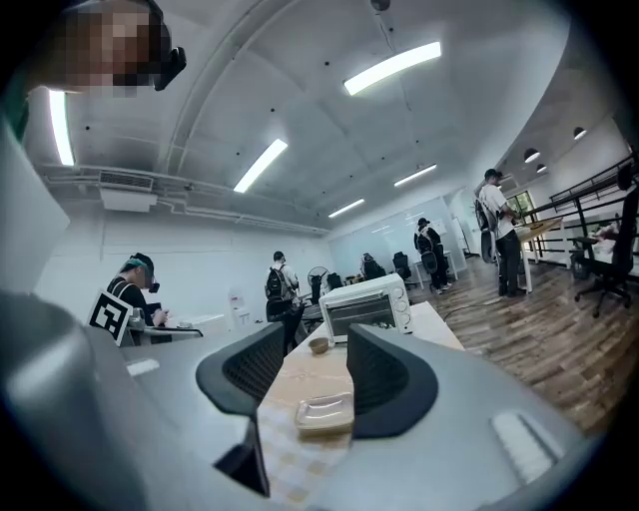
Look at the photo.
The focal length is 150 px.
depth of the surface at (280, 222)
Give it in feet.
The camera depth at the surface at (280, 222) is 13.0 ft.

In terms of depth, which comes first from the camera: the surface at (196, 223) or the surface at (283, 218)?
Comparing the surface at (196, 223) with the surface at (283, 218), the nearer to the camera is the surface at (196, 223).

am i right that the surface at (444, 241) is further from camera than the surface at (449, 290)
Yes

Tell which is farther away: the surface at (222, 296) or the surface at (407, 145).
Of the surface at (222, 296) and the surface at (407, 145), the one farther from the camera is the surface at (407, 145).

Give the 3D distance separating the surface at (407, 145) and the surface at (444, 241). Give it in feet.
The surface at (444, 241) lies at a distance from the surface at (407, 145) of about 9.6 ft.

